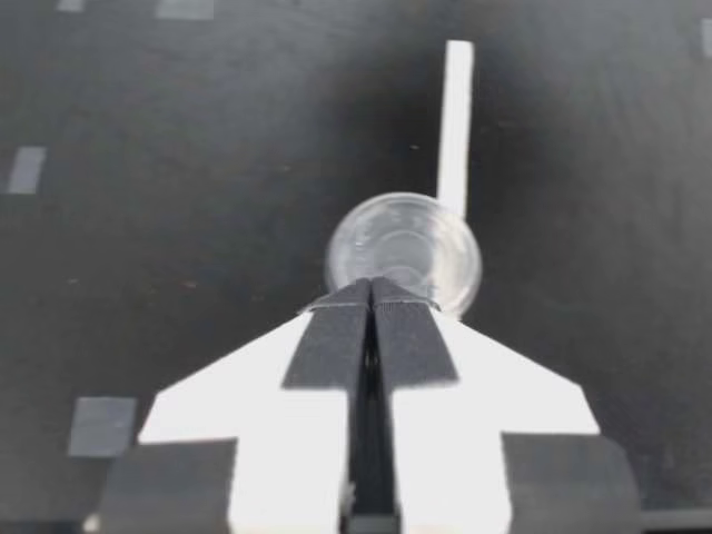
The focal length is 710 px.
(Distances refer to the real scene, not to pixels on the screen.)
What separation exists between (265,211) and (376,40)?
0.081 m

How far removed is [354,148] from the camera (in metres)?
0.256

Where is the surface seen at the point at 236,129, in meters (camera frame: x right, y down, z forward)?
(-0.052, -0.049, 0.259)

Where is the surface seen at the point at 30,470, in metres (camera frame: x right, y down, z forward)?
(-0.107, 0.064, 0.219)

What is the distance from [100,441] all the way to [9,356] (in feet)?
0.140

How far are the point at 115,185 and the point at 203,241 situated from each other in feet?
0.129

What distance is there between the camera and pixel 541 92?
26.4cm

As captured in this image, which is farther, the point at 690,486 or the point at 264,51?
the point at 264,51

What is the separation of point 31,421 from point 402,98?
167 millimetres

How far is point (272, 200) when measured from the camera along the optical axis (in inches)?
9.81

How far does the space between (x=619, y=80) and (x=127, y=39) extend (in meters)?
0.188

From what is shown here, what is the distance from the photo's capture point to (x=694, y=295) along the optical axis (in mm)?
239

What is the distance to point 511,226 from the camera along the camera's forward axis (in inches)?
9.70

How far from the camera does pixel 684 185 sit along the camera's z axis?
0.827 feet

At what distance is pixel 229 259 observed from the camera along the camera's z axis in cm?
24.2

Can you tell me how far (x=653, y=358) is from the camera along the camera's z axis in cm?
23.1

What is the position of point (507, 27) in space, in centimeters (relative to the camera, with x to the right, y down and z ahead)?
(5.0, -9.1, 27.4)

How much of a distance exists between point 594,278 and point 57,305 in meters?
0.180

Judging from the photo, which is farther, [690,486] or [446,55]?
[446,55]

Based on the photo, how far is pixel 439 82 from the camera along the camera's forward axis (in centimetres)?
26.5
